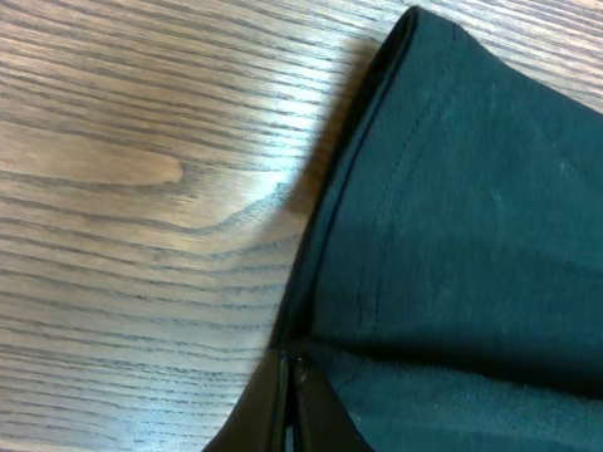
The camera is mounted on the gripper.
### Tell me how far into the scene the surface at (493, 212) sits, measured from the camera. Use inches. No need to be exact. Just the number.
7

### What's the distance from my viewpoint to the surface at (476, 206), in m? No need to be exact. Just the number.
0.16

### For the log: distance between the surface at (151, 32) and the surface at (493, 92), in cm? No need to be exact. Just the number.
13

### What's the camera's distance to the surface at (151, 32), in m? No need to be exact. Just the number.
0.14

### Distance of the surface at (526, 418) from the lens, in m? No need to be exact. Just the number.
0.18

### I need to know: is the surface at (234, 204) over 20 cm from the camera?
Nope.

